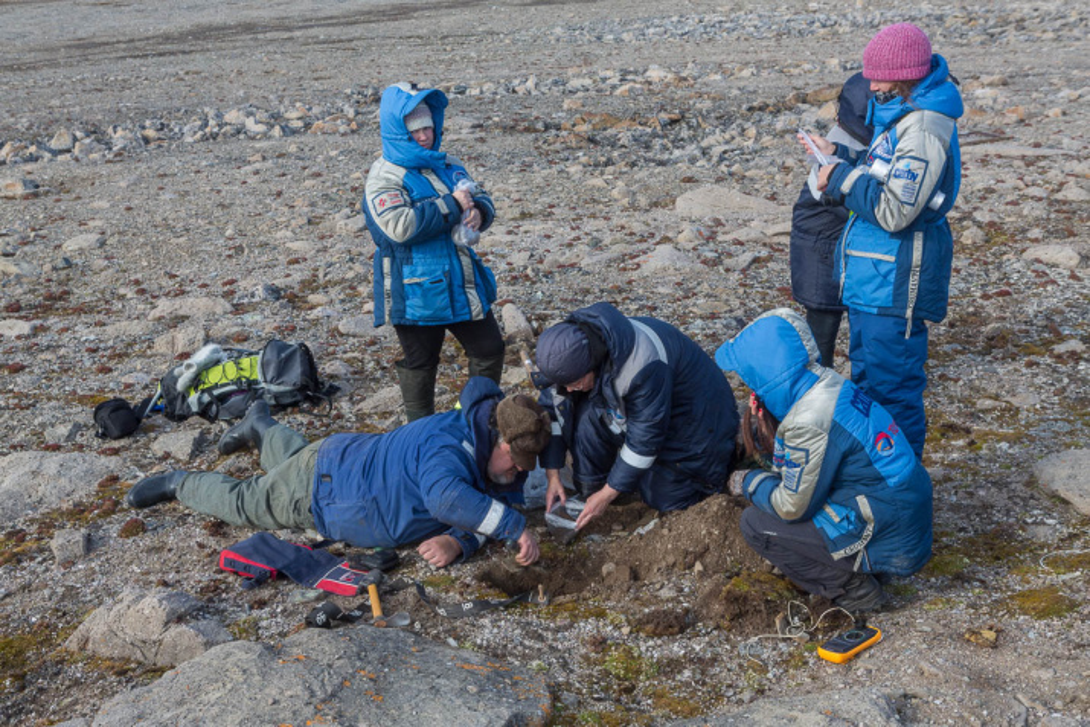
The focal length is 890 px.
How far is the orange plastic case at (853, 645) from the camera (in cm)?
416.4
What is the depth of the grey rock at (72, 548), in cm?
535.5
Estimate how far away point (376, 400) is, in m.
7.42
